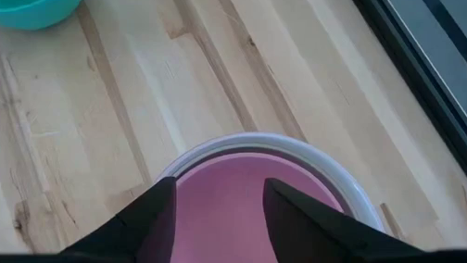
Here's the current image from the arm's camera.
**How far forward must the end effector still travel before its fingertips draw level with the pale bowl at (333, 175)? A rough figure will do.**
Roughly 106 mm.

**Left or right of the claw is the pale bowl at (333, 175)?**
I'd say right.

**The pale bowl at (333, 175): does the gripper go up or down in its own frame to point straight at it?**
Move down.

